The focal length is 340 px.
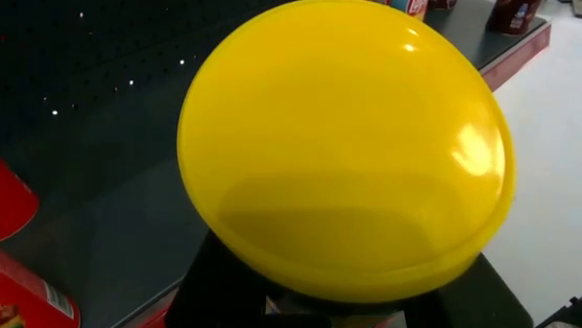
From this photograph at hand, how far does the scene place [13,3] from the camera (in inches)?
13.82

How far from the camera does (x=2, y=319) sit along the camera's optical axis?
193 mm

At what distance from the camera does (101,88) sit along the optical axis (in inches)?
17.45

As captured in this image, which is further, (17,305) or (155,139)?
(155,139)

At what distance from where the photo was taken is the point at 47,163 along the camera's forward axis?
37.9 centimetres

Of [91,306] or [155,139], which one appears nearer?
[91,306]

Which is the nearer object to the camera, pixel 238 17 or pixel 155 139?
pixel 155 139

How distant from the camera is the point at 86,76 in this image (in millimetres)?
426

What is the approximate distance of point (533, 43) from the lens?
0.565 metres

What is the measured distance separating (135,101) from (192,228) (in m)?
0.233

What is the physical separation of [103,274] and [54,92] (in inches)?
9.97

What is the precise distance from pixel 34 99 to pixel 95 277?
0.249m

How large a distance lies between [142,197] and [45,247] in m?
0.088

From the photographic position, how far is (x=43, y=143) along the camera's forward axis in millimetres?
404

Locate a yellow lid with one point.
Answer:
[345, 141]

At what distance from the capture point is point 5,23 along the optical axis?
0.353 metres

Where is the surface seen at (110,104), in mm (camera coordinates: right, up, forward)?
(-239, 77, 453)

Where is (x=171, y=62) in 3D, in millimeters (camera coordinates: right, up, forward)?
(-170, 144, 488)
